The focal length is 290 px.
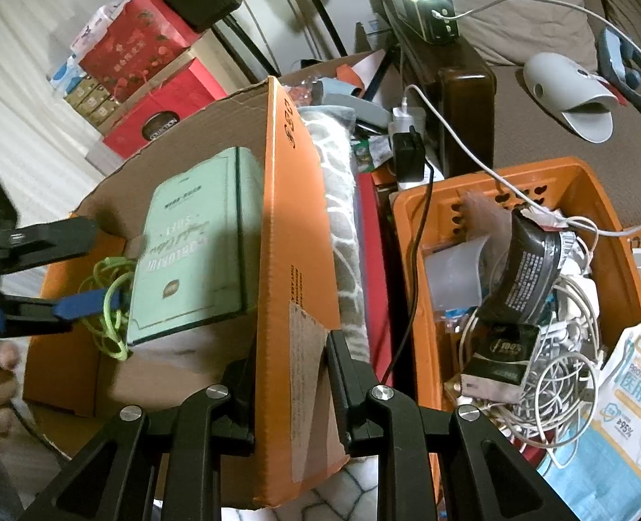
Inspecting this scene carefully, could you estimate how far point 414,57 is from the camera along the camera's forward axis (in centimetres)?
32.6

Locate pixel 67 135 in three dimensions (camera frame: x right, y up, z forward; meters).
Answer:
(-0.698, 0.358, 0.512)

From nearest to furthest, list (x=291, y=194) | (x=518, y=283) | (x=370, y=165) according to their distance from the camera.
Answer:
1. (x=291, y=194)
2. (x=518, y=283)
3. (x=370, y=165)

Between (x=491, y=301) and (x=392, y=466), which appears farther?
(x=491, y=301)

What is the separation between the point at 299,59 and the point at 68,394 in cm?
113.7

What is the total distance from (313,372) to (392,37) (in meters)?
0.790

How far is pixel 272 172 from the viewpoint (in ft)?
0.382

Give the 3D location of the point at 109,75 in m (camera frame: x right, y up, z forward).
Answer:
(-0.537, 0.491, 0.480)

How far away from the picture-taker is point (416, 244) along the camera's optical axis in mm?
236

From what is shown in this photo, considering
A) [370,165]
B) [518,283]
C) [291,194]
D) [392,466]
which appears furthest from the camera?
[370,165]

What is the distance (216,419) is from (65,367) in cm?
28.2

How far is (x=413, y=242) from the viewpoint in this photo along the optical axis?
0.809 ft

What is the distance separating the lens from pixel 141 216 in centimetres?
28.7

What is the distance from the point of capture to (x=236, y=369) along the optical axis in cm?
8.9

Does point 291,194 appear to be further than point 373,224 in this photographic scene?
No

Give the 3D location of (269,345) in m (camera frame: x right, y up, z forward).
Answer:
(-0.015, -0.025, 0.080)

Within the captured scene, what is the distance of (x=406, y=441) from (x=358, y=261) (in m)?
0.163

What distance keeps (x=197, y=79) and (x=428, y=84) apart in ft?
1.569

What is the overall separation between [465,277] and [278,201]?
0.610ft

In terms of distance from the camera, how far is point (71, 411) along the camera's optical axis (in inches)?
7.31

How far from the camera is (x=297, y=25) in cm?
74.6

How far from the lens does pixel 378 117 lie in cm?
49.7

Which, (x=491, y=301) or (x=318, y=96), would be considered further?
(x=318, y=96)
